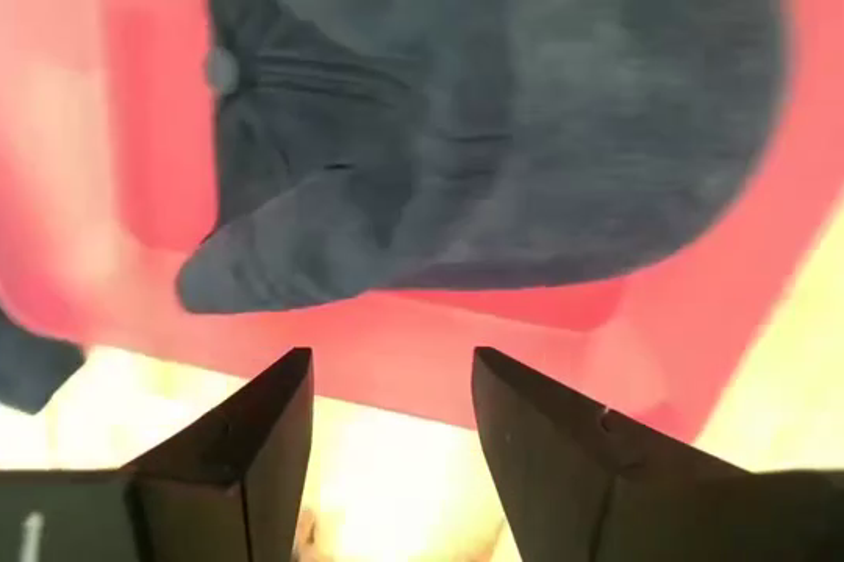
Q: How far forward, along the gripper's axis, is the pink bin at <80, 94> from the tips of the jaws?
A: Something like 14 centimeters.
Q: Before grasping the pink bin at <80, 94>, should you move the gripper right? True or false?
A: false
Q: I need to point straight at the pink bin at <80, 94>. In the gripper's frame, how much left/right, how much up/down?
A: Move 13 centimeters to the left and 6 centimeters up.
